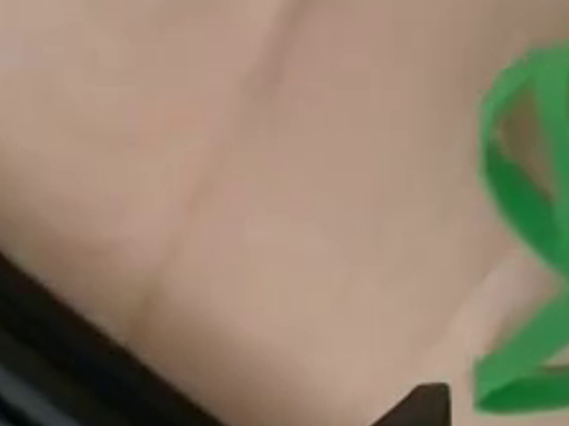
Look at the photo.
distance camera to the spot at [192, 218] (inches): 5.8
the spot at [539, 223] observed depth (inches): 4.4
measured depth of the spot at [172, 396] (inches): 6.3
estimated depth of the spot at [312, 14] (inches): 4.8
the spot at [269, 98] camera depth (inches): 5.1
the spot at [144, 108] depth (inches): 5.6
range to the spot at [307, 271] (inches): 5.4
